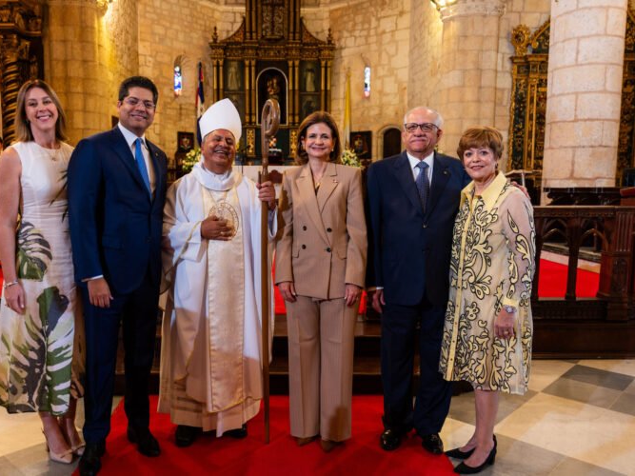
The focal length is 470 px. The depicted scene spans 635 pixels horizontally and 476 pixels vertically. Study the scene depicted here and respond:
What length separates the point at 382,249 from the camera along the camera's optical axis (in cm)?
254

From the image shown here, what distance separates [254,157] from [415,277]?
40.8 ft

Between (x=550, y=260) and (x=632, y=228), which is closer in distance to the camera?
(x=632, y=228)

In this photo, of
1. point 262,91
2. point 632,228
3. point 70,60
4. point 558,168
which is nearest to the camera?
point 632,228

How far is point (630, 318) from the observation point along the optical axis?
4.15m

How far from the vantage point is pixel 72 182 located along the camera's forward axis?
2.09 m

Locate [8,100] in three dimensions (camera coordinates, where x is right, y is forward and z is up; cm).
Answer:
(-587, 842, 261)

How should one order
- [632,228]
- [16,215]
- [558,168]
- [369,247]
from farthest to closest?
[558,168]
[632,228]
[369,247]
[16,215]

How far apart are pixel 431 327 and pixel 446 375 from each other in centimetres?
26

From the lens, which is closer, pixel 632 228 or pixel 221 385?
pixel 221 385

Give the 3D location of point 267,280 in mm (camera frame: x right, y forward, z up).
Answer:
(-273, 2481, -227)

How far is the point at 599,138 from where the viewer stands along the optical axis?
6.61 meters

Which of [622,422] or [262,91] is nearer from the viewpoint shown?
[622,422]

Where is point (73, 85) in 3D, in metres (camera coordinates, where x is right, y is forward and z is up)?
(-4.87, 8.96, 3.05)

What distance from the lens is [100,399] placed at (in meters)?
2.25

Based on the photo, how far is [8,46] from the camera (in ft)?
27.2

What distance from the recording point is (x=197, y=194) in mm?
2439

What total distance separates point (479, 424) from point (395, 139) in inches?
492

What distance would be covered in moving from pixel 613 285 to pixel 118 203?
13.0 ft

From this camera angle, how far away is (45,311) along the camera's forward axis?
7.13 ft

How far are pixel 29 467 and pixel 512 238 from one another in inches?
103

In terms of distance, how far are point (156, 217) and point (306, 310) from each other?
2.97ft

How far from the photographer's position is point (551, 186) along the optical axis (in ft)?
23.0
